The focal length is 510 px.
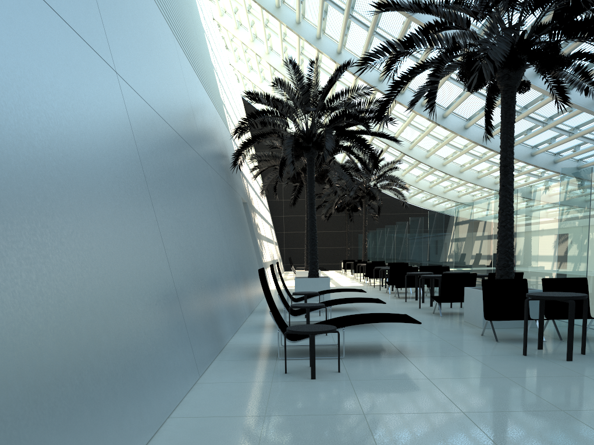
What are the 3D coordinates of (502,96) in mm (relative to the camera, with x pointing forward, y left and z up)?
(9286, -3546, 2122)

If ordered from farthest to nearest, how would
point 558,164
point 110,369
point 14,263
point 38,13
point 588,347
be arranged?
point 558,164 > point 588,347 > point 38,13 > point 110,369 > point 14,263

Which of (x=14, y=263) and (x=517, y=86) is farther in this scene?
(x=517, y=86)

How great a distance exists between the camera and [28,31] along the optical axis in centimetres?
359

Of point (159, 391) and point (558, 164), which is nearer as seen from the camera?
point (159, 391)

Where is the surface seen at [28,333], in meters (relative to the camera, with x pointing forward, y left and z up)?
(2.41, 1.31, -0.53)

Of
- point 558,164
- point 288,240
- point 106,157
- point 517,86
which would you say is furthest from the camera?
point 288,240

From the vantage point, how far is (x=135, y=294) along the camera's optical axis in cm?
409

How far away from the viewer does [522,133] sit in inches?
795

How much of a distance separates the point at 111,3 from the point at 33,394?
5131 millimetres

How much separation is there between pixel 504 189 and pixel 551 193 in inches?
57.3

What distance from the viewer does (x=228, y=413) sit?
408 centimetres

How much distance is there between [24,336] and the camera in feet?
7.77

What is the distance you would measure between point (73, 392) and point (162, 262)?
103 inches

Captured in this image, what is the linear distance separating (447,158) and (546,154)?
6.54 metres

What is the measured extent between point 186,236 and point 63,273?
3.73m

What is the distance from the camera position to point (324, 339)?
25.2 feet

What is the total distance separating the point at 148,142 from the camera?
20.0 ft

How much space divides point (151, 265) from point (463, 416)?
3.08m

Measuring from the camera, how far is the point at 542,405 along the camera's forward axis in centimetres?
414

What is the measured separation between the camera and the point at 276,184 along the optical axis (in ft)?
71.8

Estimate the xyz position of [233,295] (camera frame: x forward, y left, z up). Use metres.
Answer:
(9.41, 1.19, -1.37)
